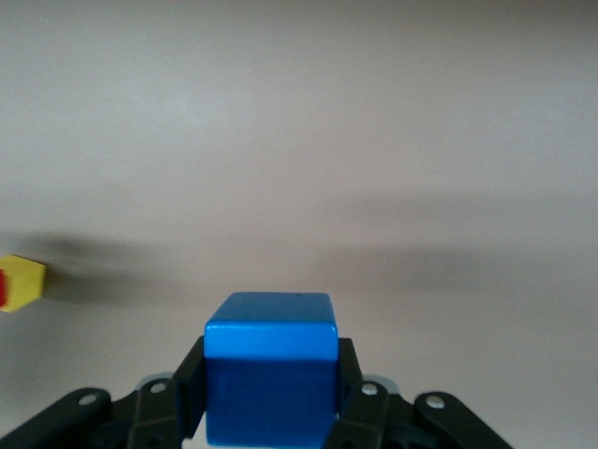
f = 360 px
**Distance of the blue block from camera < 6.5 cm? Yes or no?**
no

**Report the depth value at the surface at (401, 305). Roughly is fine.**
I'd say 47 cm.

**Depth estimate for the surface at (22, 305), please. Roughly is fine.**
The depth is 45 cm.

